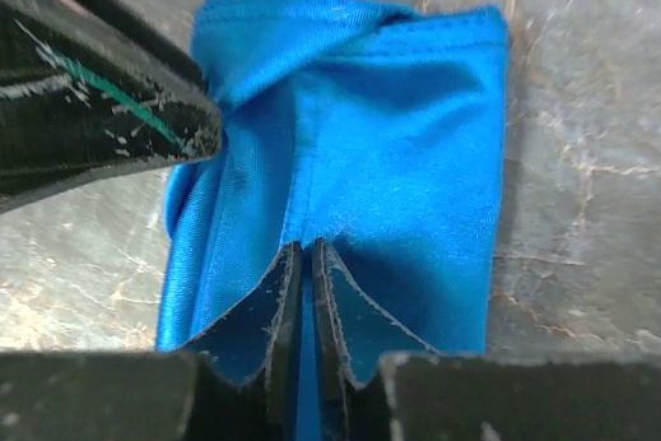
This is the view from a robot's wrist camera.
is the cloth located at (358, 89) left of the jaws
no
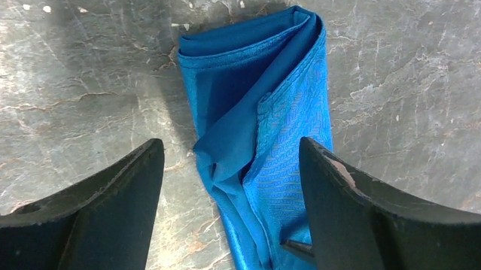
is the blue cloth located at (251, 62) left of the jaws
no
